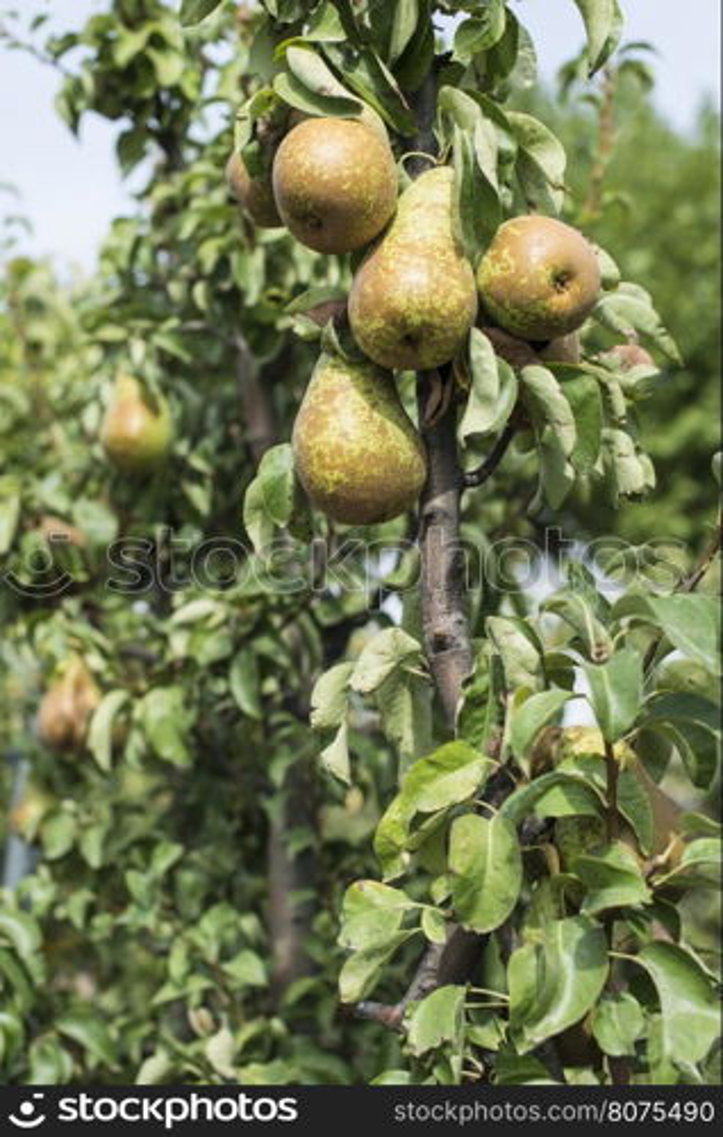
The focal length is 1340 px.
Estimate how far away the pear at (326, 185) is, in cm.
95.8
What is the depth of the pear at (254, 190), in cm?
112.6
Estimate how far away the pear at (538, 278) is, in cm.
95.3
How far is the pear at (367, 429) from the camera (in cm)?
98.1
